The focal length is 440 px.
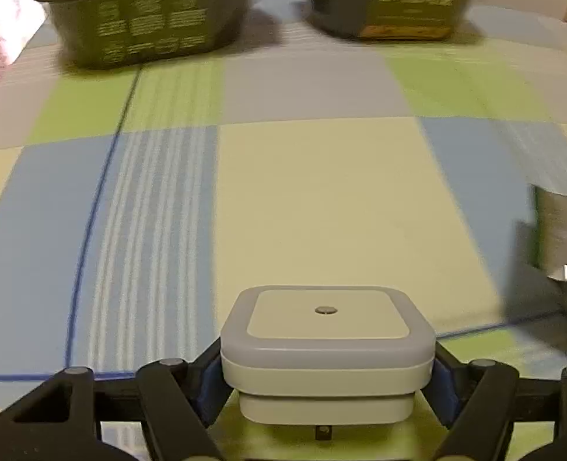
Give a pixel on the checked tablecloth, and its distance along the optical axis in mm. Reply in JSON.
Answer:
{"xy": [314, 180], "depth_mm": 258}

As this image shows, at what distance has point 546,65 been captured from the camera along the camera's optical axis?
1.332ft

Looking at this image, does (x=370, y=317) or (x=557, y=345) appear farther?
(x=557, y=345)

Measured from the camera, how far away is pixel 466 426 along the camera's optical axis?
68mm

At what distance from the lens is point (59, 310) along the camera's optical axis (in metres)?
0.19

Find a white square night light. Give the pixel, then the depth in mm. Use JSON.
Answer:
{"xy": [327, 332], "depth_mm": 116}

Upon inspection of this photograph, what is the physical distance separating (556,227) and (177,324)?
0.18 m

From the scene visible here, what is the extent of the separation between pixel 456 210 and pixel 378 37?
0.22m

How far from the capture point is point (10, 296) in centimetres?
19.6

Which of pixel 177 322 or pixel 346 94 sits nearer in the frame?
pixel 177 322

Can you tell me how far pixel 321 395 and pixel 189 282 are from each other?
114 millimetres

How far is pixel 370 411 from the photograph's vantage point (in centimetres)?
11.4

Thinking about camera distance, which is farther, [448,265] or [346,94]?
[346,94]

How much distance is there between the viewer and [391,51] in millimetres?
377

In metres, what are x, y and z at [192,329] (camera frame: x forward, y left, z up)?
(0.192, 0.042, -0.045)

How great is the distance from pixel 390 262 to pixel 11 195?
9.28 inches

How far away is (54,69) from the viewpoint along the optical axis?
34.0 centimetres

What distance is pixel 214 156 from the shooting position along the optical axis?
269mm

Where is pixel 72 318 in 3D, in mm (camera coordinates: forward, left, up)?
(192, 104, -42)
